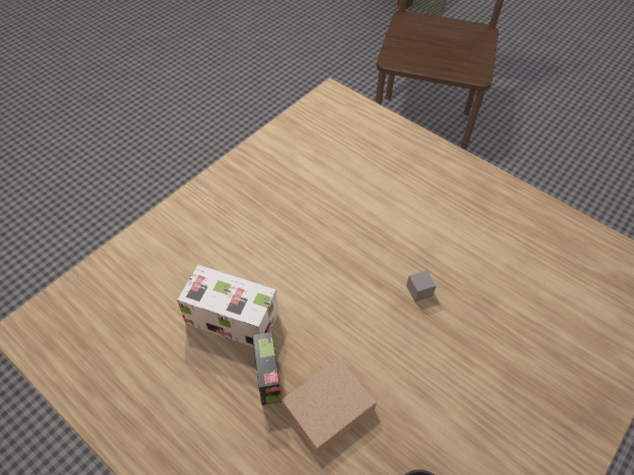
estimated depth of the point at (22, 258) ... 209.3 cm.
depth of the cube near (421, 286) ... 89.4 cm.
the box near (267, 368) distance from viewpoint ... 77.0 cm.
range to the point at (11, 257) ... 209.4 cm.
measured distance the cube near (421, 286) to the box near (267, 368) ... 28.7 cm.
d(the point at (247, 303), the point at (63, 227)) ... 163.3 cm.
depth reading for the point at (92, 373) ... 83.2 cm.
